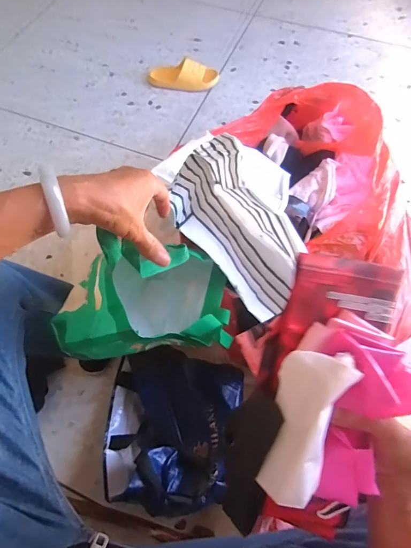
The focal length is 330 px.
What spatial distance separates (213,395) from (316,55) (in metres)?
1.367

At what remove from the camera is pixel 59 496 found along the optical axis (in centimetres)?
38.2

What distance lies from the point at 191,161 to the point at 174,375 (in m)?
0.436

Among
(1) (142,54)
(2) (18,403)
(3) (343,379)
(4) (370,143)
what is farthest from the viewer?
(1) (142,54)

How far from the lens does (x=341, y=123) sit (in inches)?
34.48

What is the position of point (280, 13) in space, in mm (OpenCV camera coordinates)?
(325, -1136, 1467)

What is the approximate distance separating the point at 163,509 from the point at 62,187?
545 millimetres

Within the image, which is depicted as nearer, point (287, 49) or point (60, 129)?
point (60, 129)

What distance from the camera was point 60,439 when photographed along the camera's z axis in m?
0.747

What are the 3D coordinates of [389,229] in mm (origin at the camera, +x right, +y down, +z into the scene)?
(391, -94, 725)

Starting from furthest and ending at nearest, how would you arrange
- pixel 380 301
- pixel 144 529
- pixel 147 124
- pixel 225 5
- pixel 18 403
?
pixel 225 5
pixel 147 124
pixel 144 529
pixel 18 403
pixel 380 301

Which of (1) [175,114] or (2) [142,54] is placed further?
(2) [142,54]

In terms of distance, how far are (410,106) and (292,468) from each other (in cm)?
138.3

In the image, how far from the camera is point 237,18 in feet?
4.757

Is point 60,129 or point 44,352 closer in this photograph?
point 44,352

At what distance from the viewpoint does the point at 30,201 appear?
0.817ft

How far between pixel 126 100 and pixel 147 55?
0.263 m

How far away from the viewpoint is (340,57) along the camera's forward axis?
1.337 meters

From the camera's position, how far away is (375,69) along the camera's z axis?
1.304 meters

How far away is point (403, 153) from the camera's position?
110.3 centimetres

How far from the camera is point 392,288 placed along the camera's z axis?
0.292 m

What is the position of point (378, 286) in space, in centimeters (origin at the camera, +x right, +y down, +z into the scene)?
(14.7, 1.1, 29.0)

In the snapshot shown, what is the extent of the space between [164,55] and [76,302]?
1235 millimetres
